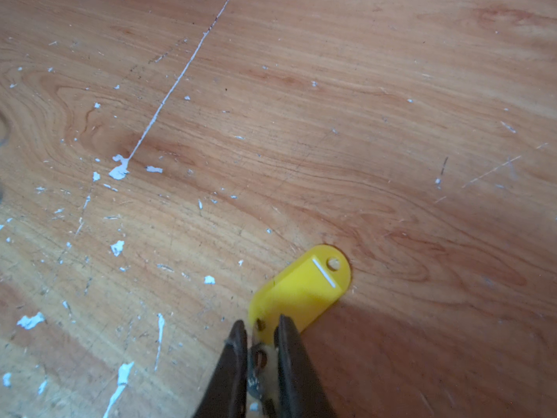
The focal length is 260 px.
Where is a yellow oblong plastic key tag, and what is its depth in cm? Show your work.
Pixel: (311, 282)
Opposite edges: (253, 332), (345, 257)
Size in pixels = √((345 − 253)² + (332 − 257)²) = 119 px
Real size ≈ 5.0 cm
Distance = focal length × real size ÷ size in pixels = 260 × 5.0 ÷ 119 = 10.9 cm
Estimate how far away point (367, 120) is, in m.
0.155
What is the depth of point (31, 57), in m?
0.214
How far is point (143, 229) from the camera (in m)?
0.135
